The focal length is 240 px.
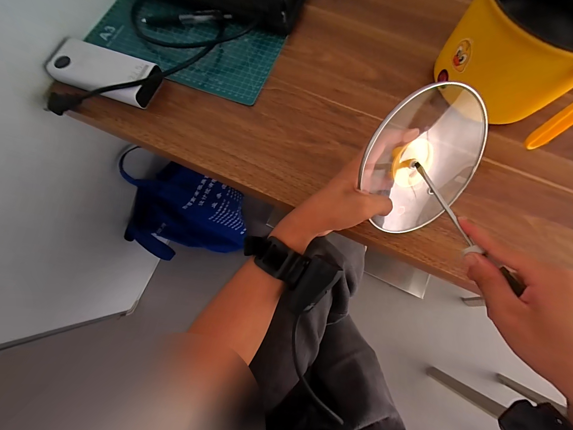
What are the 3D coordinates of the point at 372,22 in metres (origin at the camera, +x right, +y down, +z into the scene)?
(0.147, -0.329, 0.412)

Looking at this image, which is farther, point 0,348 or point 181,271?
point 181,271

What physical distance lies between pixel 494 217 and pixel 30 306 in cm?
87.8

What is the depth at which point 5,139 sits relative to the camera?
325 mm

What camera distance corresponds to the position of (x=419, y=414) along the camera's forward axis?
900 mm

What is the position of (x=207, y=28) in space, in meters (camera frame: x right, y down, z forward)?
(-0.130, -0.308, 0.399)

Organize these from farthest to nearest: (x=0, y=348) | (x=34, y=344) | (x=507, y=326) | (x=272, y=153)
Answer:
(x=34, y=344), (x=0, y=348), (x=272, y=153), (x=507, y=326)

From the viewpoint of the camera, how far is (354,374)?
1.262ft

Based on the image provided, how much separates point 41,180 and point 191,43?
0.362 meters

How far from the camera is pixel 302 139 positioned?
0.347m

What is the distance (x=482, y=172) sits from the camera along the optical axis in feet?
1.096

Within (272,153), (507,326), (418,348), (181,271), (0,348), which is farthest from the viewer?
(181,271)

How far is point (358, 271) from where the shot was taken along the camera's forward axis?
46.0 cm

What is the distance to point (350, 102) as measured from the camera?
36.1 centimetres

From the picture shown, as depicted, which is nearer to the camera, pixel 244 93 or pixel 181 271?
pixel 244 93

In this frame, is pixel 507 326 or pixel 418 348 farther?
pixel 418 348

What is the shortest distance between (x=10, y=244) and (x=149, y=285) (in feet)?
2.230

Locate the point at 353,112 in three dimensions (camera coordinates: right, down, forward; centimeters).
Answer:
(9.8, -15.0, 35.6)

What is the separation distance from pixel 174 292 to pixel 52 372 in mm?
483

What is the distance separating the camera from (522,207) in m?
0.320

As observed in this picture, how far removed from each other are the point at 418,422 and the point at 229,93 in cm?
123.4

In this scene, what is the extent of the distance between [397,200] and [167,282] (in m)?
1.113

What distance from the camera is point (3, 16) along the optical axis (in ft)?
1.120
